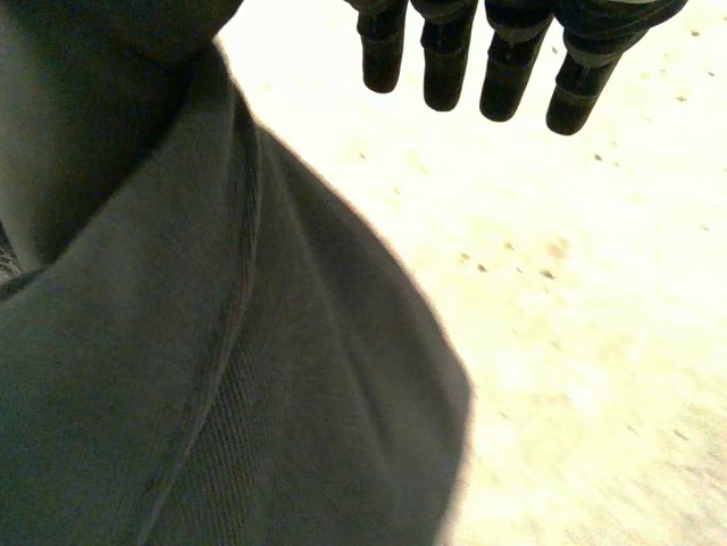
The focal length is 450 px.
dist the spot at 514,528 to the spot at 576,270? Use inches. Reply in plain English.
The distance of the spot at 514,528 from the spot at 576,270 is about 11.9 in.

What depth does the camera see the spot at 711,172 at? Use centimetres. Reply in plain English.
The distance between the lens and the spot at 711,172 is 48.7 cm.

